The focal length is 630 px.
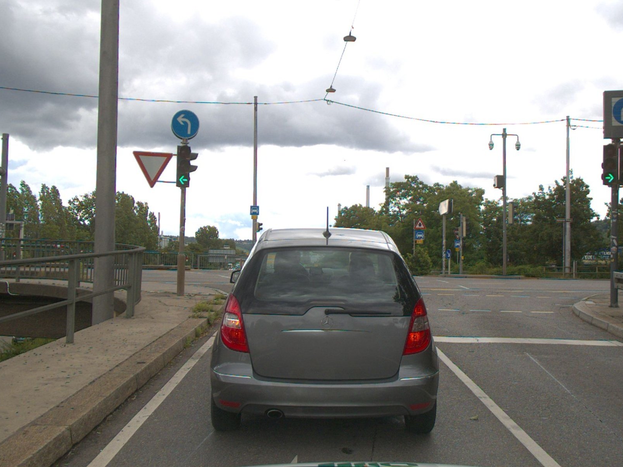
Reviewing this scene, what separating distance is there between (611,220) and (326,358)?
51.0 m

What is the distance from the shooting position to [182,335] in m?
8.43

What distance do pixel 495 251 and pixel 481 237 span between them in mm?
1689

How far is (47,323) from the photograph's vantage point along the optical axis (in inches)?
654

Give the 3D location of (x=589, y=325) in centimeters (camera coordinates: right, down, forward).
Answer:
(516, 162, 1150)

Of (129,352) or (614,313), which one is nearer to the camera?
(129,352)

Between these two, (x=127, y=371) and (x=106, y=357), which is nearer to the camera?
(x=127, y=371)

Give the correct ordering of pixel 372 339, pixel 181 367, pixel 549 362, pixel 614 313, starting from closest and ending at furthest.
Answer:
pixel 372 339, pixel 181 367, pixel 549 362, pixel 614 313

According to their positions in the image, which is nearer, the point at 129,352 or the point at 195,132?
the point at 129,352

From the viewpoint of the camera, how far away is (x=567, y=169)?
45.8 metres

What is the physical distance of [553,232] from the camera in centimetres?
4656

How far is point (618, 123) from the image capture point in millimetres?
13619

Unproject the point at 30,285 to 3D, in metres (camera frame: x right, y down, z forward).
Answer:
(-6.52, 1.16, 14.84)

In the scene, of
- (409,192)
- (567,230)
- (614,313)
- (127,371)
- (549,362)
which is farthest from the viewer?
(409,192)

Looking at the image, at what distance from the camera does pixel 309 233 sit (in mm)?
4565

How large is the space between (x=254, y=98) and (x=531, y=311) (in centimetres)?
3444

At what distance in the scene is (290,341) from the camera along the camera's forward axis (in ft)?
14.5

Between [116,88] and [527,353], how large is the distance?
729 cm

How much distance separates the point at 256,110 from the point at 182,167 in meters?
32.4

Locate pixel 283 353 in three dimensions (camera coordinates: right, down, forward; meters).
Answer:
(-0.20, 0.80, 4.39)

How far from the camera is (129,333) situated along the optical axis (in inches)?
334

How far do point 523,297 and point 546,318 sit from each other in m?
4.57

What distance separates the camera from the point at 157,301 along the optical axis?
12.5 m
